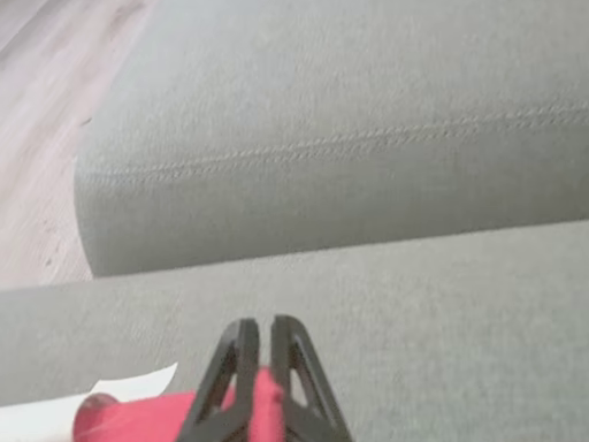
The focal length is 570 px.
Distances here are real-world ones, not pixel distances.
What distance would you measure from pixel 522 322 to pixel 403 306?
0.05m

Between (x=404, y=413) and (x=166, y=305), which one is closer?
(x=404, y=413)

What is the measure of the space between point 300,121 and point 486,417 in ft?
0.97

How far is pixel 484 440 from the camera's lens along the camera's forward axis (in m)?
0.19

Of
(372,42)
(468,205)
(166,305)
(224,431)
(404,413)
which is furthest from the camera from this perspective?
(372,42)

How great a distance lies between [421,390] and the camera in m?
0.21

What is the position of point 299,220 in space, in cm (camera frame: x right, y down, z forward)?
(0.4, 0.0, 44.6)

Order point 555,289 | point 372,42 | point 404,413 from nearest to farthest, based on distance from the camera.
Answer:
point 404,413 < point 555,289 < point 372,42

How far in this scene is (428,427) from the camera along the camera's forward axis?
0.20 metres

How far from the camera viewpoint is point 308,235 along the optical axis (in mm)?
446

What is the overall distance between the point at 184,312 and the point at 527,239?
6.88 inches

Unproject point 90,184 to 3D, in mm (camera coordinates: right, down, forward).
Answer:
(-178, -31, 492)

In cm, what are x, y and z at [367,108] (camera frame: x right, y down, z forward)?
(5.3, -8.1, 43.4)

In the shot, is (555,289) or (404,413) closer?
(404,413)

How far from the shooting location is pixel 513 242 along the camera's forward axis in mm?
287

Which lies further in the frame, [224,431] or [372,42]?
[372,42]

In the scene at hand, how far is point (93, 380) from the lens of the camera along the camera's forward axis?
25.3cm

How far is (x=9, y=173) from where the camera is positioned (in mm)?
1253

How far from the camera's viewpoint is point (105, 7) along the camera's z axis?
1.95 meters

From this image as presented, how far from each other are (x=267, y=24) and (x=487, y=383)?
41.5 cm

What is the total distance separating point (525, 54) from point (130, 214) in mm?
324

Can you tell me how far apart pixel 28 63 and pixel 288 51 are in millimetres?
1527

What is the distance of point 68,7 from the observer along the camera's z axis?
2.07 metres
